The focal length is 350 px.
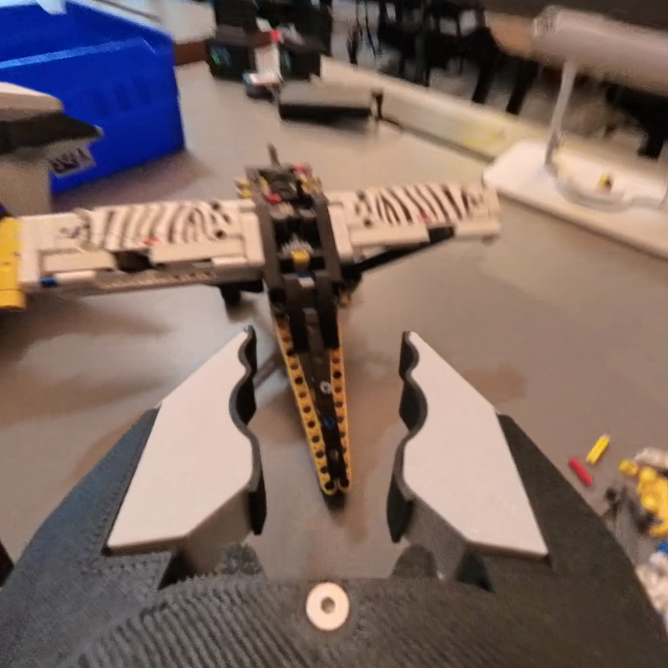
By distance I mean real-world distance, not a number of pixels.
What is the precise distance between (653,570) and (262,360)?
24.3cm

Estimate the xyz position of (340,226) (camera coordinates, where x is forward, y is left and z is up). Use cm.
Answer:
(19.6, -0.3, 5.7)

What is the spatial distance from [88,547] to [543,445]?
237mm

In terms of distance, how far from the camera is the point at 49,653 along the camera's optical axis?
1.75 inches

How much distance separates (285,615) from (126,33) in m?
0.569

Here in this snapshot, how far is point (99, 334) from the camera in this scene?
0.250 metres

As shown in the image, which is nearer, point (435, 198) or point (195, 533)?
point (195, 533)

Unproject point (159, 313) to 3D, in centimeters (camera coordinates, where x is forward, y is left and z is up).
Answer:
(26.8, 13.3, 1.4)

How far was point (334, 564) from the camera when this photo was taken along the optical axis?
16.4cm

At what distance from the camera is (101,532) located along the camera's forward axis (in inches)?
2.34

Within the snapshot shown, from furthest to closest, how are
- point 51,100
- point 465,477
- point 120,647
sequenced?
point 51,100 → point 465,477 → point 120,647

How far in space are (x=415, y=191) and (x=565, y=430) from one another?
17.7 cm

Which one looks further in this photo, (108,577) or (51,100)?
(51,100)

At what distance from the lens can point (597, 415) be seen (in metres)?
0.232

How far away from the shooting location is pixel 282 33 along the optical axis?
2.028 feet

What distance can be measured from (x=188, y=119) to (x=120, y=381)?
1.435ft

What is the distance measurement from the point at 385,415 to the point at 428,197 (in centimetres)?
13.3

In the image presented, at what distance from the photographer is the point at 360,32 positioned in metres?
1.764

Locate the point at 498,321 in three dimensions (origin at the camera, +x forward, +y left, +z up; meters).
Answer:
(0.286, -0.133, 0.008)

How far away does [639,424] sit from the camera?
230 mm

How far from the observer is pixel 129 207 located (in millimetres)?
183

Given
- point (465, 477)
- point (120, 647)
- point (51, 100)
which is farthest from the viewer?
point (51, 100)

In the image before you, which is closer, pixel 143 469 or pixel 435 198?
pixel 143 469
